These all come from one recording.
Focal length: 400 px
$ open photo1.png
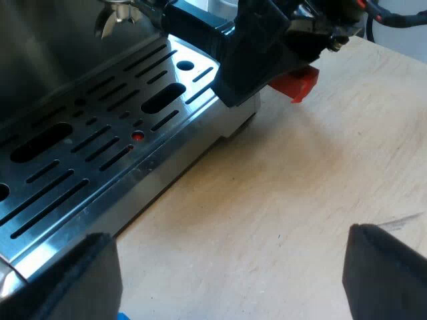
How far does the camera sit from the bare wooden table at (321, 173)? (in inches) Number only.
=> 16.5
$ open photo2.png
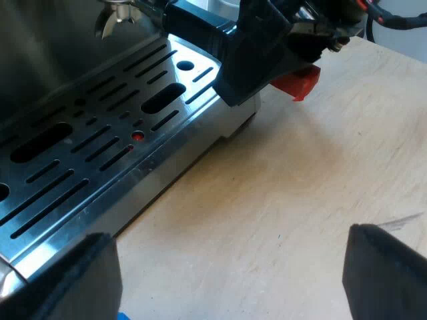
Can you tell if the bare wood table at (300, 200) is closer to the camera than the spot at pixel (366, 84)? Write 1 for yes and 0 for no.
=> 1
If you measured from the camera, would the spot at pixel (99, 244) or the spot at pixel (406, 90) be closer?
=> spot at pixel (99, 244)
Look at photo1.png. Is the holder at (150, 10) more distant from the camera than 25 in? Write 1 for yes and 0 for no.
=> 0
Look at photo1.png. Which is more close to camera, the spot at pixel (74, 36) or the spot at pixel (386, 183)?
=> spot at pixel (74, 36)
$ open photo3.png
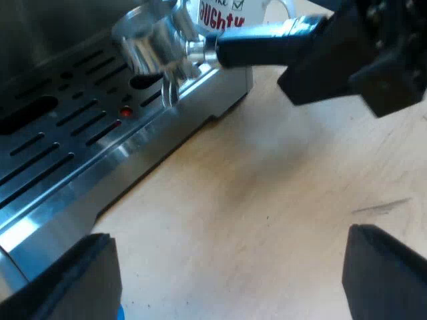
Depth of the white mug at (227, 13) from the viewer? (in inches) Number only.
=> 18.1
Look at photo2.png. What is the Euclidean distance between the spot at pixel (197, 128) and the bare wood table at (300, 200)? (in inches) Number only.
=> 4.8
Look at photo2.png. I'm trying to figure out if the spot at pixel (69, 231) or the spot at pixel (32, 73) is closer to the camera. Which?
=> spot at pixel (69, 231)
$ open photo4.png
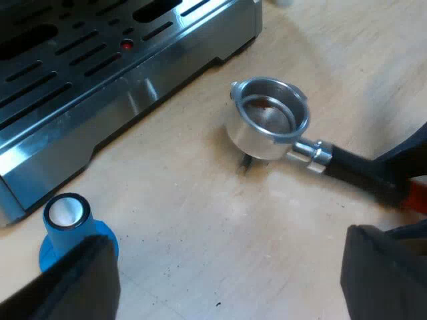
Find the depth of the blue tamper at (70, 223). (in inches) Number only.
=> 8.7
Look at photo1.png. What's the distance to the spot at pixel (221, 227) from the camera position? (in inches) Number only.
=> 14.2
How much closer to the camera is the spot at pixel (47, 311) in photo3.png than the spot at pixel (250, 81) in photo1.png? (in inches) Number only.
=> 7.3
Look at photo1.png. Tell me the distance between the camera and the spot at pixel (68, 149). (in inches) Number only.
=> 13.0
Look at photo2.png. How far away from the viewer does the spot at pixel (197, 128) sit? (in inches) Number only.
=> 14.6
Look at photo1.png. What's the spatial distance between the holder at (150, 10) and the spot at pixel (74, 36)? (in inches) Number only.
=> 4.0
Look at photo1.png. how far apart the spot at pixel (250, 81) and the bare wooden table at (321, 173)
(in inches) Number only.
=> 7.4
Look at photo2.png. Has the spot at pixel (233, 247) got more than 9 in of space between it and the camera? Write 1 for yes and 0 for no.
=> 1
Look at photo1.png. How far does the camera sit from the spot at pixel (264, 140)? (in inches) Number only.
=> 17.5
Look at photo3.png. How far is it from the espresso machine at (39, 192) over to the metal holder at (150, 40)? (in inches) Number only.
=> 5.0
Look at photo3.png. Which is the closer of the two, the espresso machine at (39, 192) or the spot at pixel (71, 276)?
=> spot at pixel (71, 276)
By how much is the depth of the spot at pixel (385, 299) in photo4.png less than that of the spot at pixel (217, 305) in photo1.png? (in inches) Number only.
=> 8.6
